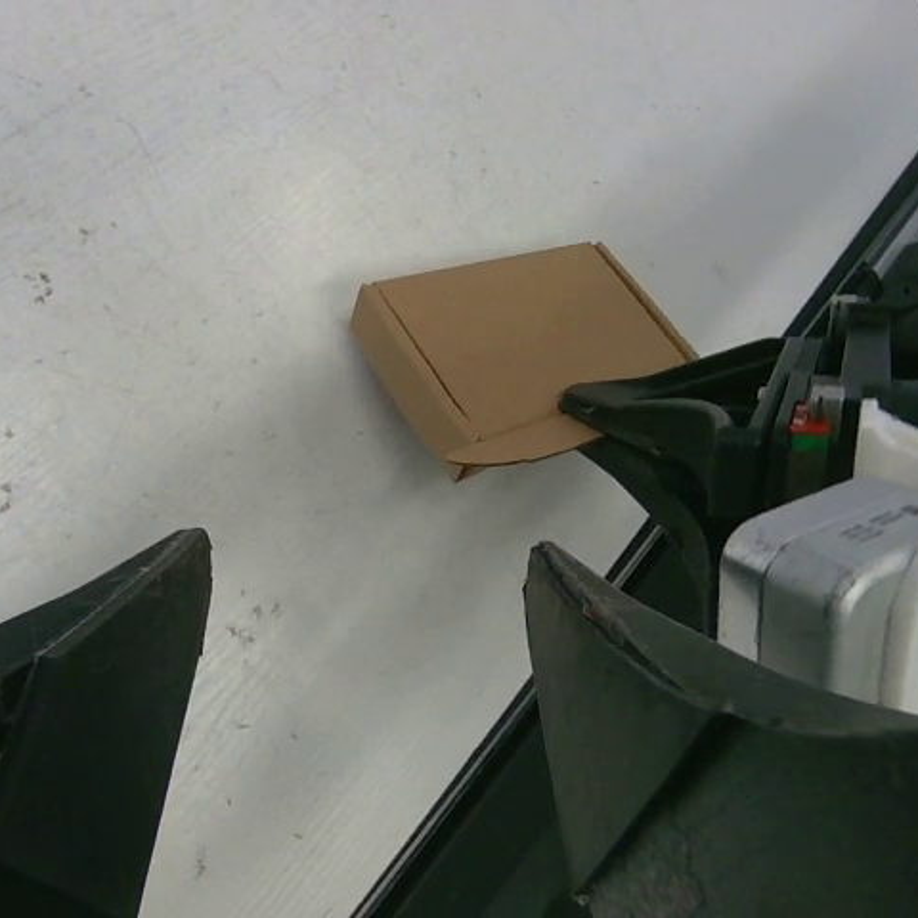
Q1. What distance is the small brown cardboard box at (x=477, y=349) from the camera at?
A1. about 30.0 centimeters

Q2. gripper axis vs the small brown cardboard box: inside 5 centimeters? Answer yes or no.
A2. no

